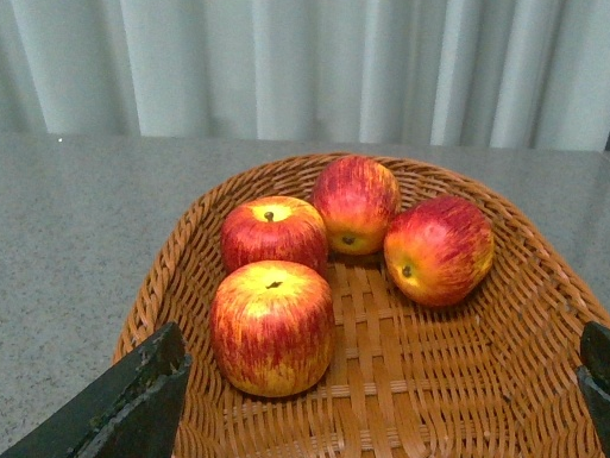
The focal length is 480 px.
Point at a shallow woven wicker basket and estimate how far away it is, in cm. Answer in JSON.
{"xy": [446, 407], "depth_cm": 25.6}
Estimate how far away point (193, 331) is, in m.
0.27
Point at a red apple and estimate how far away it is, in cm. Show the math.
Location: (357, 192)
Endpoints: (331, 249), (374, 160)
Span in pixels = sqrt((374 - 331)^2 + (249 - 160)^2) = 99 px
Physical span ≈ 7.5 cm
Depth = focal length * physical span / span in pixels = 480 * 7.5 / 99 = 36.4 cm
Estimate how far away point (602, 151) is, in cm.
64.8
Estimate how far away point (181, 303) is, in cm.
26.9
